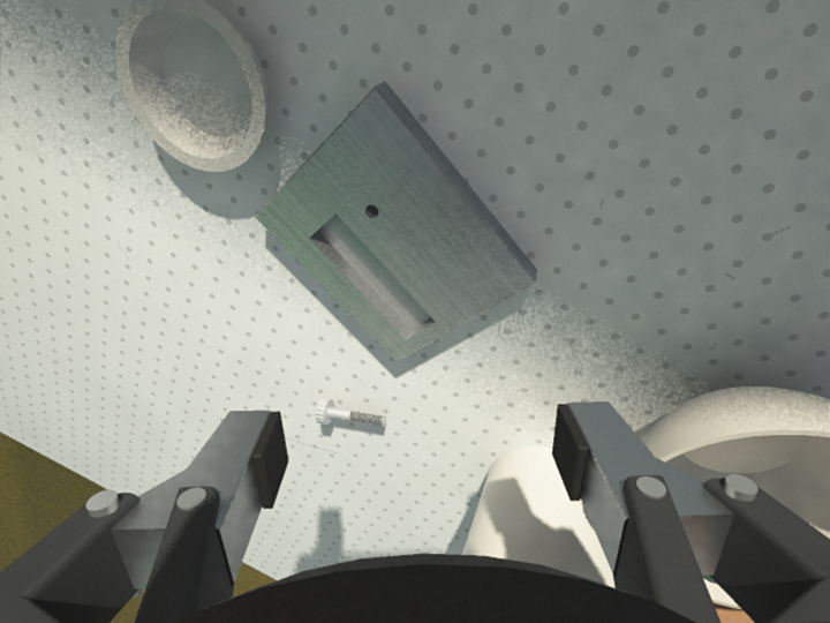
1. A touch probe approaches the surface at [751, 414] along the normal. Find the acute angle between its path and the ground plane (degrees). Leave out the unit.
11
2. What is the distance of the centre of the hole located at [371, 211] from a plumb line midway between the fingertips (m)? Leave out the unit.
0.04
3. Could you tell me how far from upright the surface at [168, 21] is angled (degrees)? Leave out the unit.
28
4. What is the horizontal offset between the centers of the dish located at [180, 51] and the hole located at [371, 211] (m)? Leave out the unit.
0.07
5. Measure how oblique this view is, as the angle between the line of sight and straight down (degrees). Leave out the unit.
37
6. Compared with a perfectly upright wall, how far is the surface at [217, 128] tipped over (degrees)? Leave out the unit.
90
